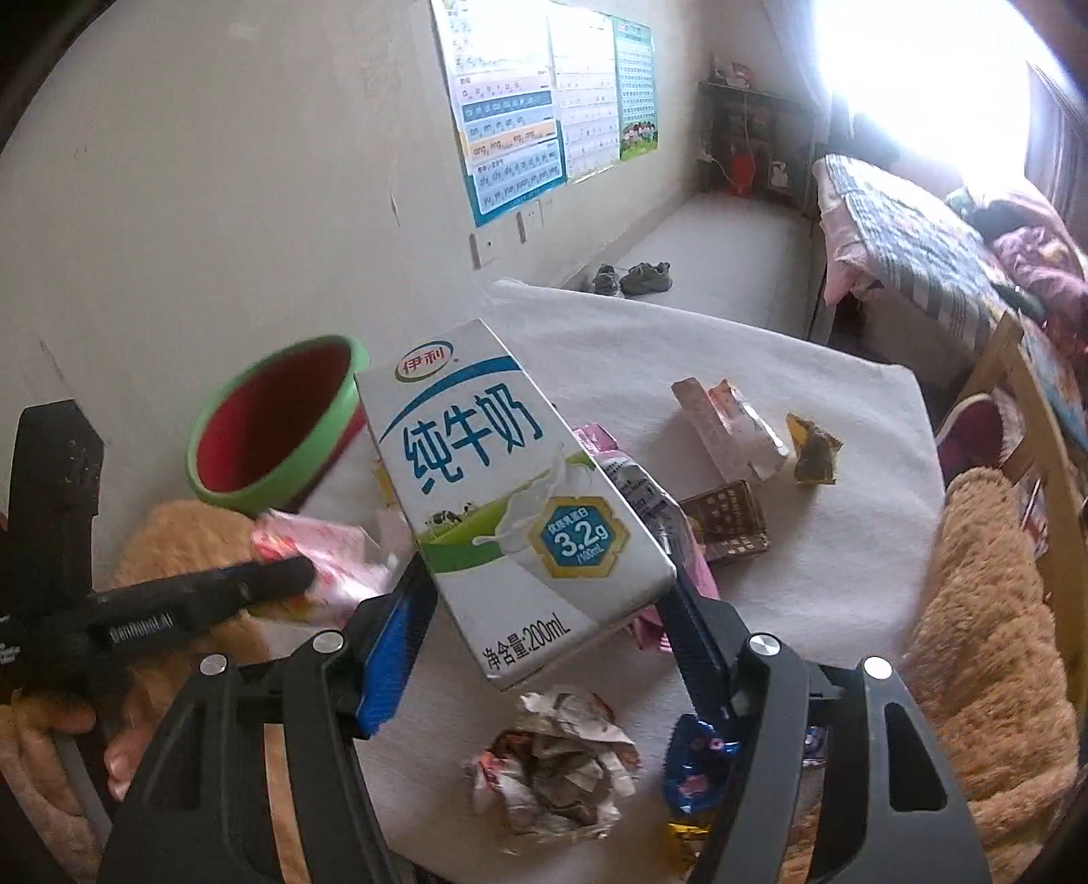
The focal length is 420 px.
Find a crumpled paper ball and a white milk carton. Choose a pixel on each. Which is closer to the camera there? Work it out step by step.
Crumpled paper ball: pixel (558, 762), depth ~ 15.9 cm
White milk carton: pixel (504, 489), depth ~ 10.5 cm
Depths: 10.5 < 15.9
Answer: white milk carton
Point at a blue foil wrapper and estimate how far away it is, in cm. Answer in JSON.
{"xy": [694, 762], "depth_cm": 16.2}
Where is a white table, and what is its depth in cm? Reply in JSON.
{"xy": [817, 545], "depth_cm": 24.9}
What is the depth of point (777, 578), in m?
0.241
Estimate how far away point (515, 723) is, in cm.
20.7
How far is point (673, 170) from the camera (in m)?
1.590
